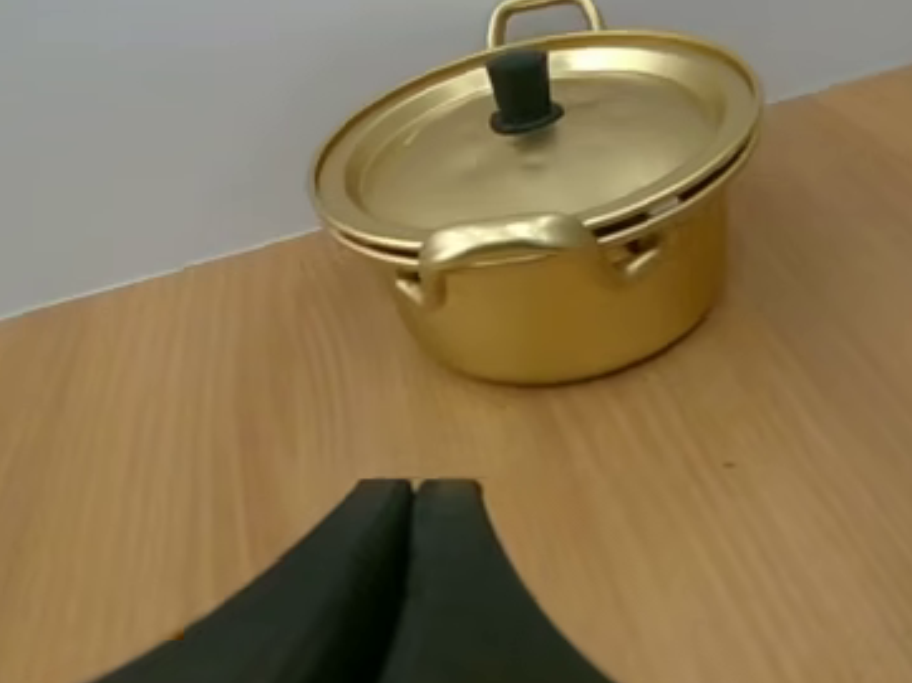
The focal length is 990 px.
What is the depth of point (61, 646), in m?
0.30
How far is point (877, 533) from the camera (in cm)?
27.2
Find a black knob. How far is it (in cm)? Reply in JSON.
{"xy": [520, 74], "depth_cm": 34.8}
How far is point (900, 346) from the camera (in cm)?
33.4
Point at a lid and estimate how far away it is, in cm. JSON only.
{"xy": [598, 127], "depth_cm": 35.1}
